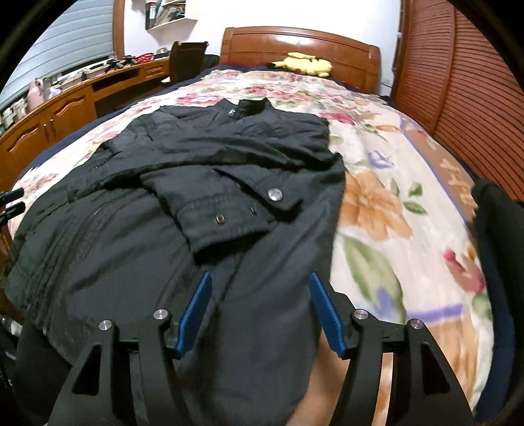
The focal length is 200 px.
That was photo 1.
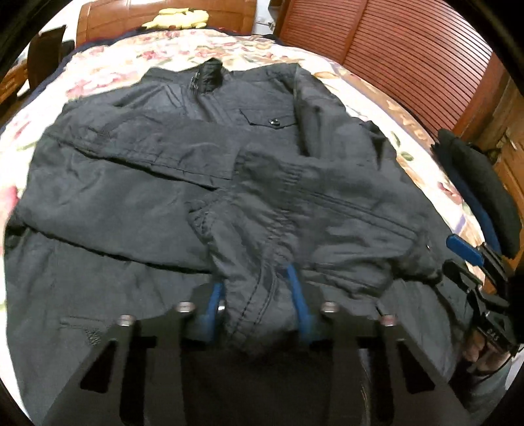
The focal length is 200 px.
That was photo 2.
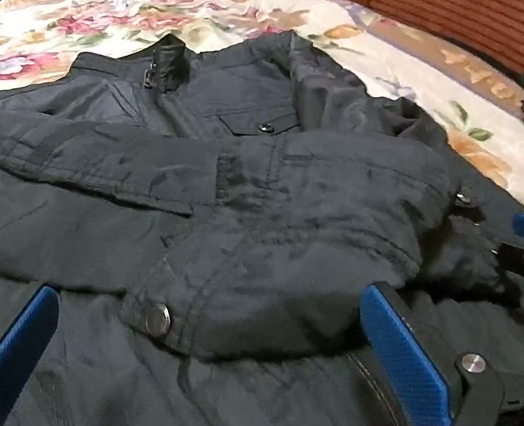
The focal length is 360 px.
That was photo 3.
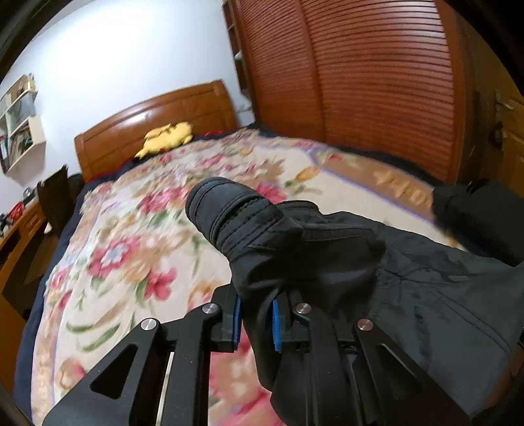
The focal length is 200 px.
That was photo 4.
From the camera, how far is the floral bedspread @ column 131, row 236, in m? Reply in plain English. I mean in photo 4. The distance between the lens and the floral bedspread @ column 131, row 236 is 0.561 metres.
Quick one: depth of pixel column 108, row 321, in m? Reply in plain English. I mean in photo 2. Pixel column 108, row 321 has a depth from the camera of 0.085 metres.
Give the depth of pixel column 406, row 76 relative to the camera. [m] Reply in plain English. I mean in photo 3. Seen from the camera, pixel column 406, row 76 lies at a depth of 0.551 metres.
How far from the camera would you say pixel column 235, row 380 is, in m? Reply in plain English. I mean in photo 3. From the lens, pixel column 235, row 380 is about 0.154 metres away.
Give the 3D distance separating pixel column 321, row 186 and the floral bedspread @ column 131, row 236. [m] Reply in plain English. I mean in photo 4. In the real scene, pixel column 321, row 186 and the floral bedspread @ column 131, row 236 are separated by 0.608 metres, point to point.
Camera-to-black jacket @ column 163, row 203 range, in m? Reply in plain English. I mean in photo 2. The black jacket @ column 163, row 203 appears at a camera distance of 0.134 metres.
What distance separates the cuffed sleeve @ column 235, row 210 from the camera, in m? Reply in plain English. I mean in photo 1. The range from the camera to the cuffed sleeve @ column 235, row 210 is 0.184 metres.
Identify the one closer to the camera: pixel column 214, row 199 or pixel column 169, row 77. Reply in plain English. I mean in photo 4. When pixel column 214, row 199 and pixel column 169, row 77 are compared by distance to the camera, the closer is pixel column 214, row 199.
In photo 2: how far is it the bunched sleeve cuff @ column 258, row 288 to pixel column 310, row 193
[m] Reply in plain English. The distance of the bunched sleeve cuff @ column 258, row 288 from pixel column 310, row 193 is about 0.069 metres.
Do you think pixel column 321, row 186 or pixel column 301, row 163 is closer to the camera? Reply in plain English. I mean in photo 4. Measured from the camera, the closer of pixel column 321, row 186 and pixel column 301, row 163 is pixel column 321, row 186.
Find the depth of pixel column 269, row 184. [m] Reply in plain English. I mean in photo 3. Along the camera's viewing axis, pixel column 269, row 184 is 0.197 metres out.
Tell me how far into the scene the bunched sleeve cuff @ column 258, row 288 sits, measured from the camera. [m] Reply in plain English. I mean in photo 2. From where the picture was taken, the bunched sleeve cuff @ column 258, row 288 is about 0.107 metres away.
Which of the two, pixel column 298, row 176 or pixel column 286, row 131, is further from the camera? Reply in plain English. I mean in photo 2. Of pixel column 298, row 176 and pixel column 286, row 131, the more distant from the viewpoint is pixel column 286, row 131.
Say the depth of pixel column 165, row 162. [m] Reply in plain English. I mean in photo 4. The distance from the camera to pixel column 165, row 162 is 1.166 metres.
